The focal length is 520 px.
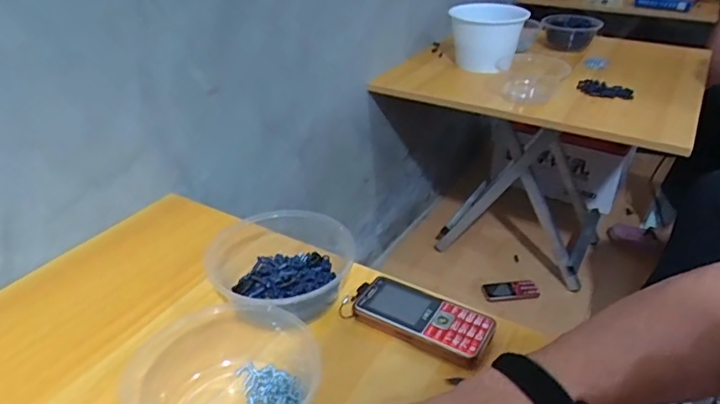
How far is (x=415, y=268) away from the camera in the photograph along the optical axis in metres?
1.515

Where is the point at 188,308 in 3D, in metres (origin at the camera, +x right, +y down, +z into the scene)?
(-0.172, 0.106, 0.520)

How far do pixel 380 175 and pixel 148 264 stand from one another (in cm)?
77.5

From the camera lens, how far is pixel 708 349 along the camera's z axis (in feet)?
1.050

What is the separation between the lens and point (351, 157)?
3.715 ft

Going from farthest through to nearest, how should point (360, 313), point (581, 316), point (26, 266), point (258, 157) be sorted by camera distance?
point (581, 316)
point (258, 157)
point (26, 266)
point (360, 313)

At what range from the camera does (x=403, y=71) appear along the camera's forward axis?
3.640ft

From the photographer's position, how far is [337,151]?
3.529 ft

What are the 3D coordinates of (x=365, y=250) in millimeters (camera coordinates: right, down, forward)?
(14, 123, 1323)

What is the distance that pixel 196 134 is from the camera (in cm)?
74.2

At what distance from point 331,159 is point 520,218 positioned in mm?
742

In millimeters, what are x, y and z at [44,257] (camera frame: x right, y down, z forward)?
(-357, 63, 588)

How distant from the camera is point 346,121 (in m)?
1.075

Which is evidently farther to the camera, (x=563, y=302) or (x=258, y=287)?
(x=563, y=302)

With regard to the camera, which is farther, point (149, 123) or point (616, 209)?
point (616, 209)

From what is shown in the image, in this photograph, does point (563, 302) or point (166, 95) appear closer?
point (166, 95)

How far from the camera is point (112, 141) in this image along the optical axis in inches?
25.08

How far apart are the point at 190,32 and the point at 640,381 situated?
0.624 meters

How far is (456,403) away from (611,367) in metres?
0.097

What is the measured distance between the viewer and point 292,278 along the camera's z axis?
54.1 cm

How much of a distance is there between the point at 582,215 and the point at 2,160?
1.448 meters

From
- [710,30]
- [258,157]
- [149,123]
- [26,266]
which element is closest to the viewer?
[26,266]

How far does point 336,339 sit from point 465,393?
19.1cm
